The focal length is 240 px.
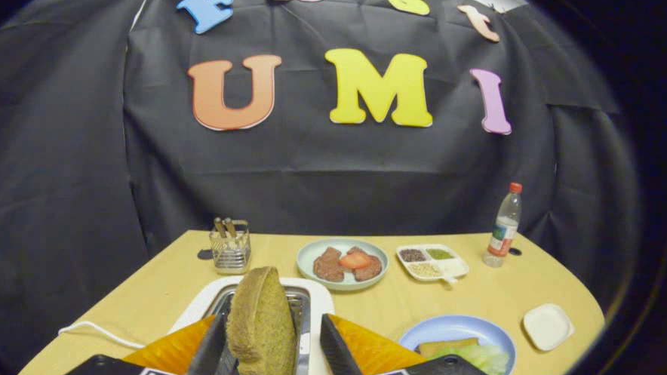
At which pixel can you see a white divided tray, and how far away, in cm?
[432, 262], 51.1 cm

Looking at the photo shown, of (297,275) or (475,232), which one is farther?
(475,232)

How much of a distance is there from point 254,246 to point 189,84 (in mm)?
669

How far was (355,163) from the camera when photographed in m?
0.784

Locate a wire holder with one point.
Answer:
(231, 246)

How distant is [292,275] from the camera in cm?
46.0

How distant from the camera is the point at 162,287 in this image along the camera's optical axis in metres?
0.354

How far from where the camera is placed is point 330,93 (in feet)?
2.434

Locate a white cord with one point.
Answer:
[94,329]

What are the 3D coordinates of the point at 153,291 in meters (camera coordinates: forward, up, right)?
(0.333, -0.230, -0.343)

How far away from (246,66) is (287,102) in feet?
0.712

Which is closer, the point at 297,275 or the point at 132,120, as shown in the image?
the point at 297,275

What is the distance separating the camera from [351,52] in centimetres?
71.5

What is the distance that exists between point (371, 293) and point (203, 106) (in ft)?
2.601

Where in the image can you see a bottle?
[505, 225]

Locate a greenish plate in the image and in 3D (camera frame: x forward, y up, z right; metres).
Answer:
[342,263], at (0.489, -0.181, 0.023)

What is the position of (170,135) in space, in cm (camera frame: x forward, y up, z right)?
(67.5, 22.3, -53.6)

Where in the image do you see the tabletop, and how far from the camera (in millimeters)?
[396,301], 381 millimeters

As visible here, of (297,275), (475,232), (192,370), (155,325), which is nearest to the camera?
(192,370)

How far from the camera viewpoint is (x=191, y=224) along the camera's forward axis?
0.761m

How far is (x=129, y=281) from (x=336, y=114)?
788 mm

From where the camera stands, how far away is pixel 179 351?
2.60 inches

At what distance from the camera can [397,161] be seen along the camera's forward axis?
2.599ft
